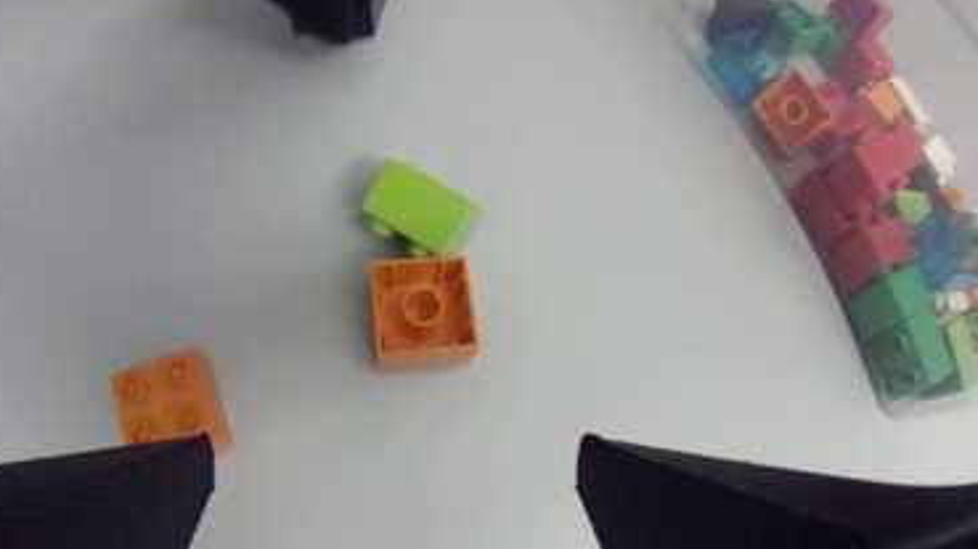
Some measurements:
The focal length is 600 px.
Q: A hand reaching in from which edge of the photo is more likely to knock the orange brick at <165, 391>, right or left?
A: Left
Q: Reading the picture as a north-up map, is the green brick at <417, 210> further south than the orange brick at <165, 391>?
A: No
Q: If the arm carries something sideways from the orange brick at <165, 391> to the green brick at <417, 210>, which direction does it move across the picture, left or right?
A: Right
